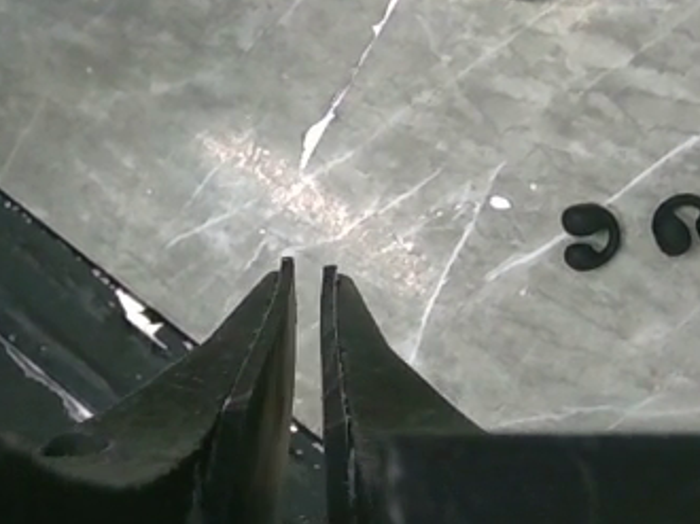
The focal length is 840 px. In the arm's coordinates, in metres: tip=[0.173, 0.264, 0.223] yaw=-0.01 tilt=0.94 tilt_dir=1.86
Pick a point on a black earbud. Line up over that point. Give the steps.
Black earbud: at (671, 234)
Going straight down, the gripper lands at: (518, 235)
Gap right in the image ~ 0.060 m
Gap up in the image ~ 0.002 m
Image right, in the arm's axes = (cos(yaw), sin(yaw)) = (cos(-0.01), sin(-0.01)) = (1.000, -0.010)
Image up, in the arm's axes = (-sin(yaw), cos(yaw)) = (0.010, 1.000)
Move = gap right * image right + gap up * image up = 0.060 * (1.000, -0.010) + 0.002 * (0.010, 1.000) = (0.060, 0.001) m
Target = tip + move = (0.173, 0.264) + (0.060, 0.001) = (0.233, 0.265) m
Distance to move = sqrt(0.060**2 + 0.001**2) = 0.060 m
Lined up to begin with (within 0.02 m)? 0.060 >= 0.02, so no
